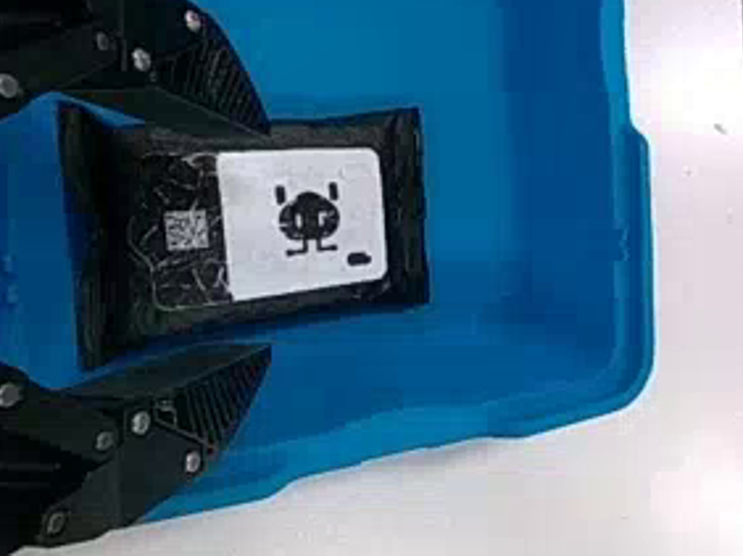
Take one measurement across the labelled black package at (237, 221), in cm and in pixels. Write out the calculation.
Physical size ≈ 12.6 cm
Opposite edges: (76, 235), (423, 206)
Apparent size = √((423 - 76)² + (235 - 206)²) = 348 px
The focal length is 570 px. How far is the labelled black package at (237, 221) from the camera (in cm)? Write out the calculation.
Distance from the camera = focal length · physical size / apparent size = 570 · 12.6 / 348 = 20.6 cm
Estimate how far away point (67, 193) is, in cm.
19.0
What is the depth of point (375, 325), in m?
0.27
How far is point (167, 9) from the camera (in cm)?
13.7
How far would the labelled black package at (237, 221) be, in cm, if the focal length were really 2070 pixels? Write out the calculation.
Distance from the camera = focal length · physical size / apparent size = 2070 · 12.6 / 348 = 74.9 cm
